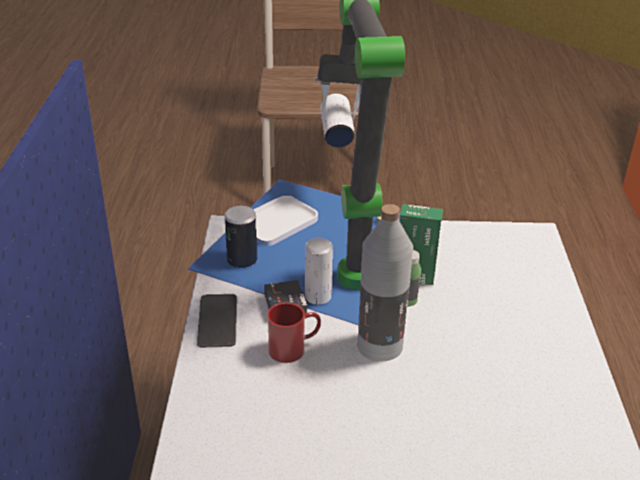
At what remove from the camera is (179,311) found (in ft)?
9.29

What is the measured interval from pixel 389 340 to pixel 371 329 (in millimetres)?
41

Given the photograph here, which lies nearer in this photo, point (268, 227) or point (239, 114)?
point (268, 227)

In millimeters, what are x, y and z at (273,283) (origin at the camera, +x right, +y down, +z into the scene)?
(-94, 88, 1688)

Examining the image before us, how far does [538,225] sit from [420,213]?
0.41 meters

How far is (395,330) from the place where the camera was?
1.51 metres

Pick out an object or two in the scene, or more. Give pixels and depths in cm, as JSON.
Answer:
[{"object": "can", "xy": [241, 237], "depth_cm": 172.1}, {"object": "tray", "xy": [282, 219], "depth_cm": 192.3}]

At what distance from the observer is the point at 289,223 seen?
6.265 ft

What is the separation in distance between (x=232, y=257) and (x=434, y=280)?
0.43 metres

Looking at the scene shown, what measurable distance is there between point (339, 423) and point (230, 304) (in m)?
0.37

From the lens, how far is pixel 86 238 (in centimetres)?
180.2

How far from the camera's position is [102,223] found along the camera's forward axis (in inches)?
75.92

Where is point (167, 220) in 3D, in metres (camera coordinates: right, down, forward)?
(-0.600, -0.077, 3.279)

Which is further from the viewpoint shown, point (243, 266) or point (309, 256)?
point (243, 266)

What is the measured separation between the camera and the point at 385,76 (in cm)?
137.2

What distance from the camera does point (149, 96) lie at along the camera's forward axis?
4.18 m

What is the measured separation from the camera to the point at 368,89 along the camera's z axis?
4.593 ft

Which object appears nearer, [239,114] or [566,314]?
[566,314]
